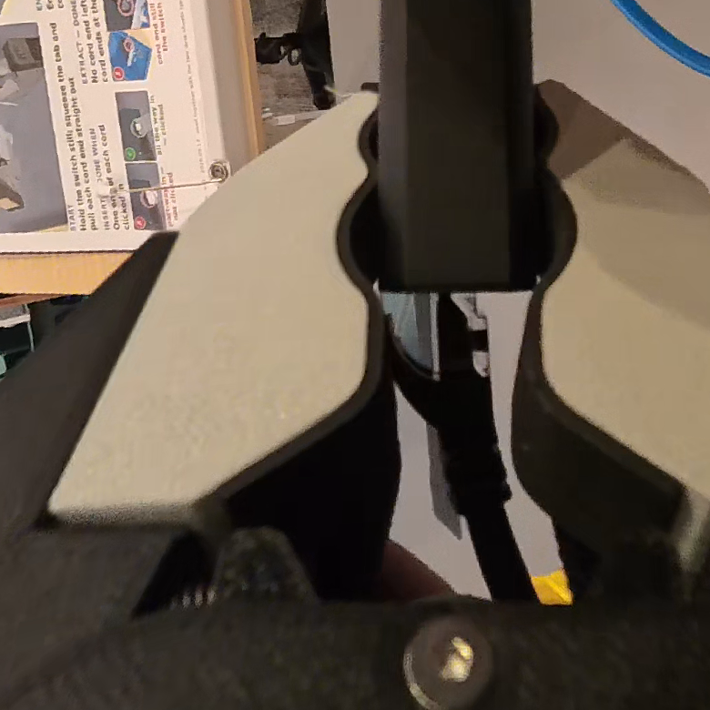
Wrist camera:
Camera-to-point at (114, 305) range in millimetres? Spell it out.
Eighty-seven millimetres

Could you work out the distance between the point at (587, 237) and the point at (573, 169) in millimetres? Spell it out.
Fifteen millimetres

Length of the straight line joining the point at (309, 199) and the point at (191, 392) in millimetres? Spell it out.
Thirty-two millimetres

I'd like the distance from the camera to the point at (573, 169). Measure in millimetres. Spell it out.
Ninety-six millimetres

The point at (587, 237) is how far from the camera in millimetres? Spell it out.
Eighty-seven millimetres

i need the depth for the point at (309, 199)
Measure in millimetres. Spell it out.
Ninety-seven millimetres

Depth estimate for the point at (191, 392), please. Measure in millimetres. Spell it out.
Seventy-eight millimetres

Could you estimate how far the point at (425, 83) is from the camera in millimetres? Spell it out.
Eighty-seven millimetres

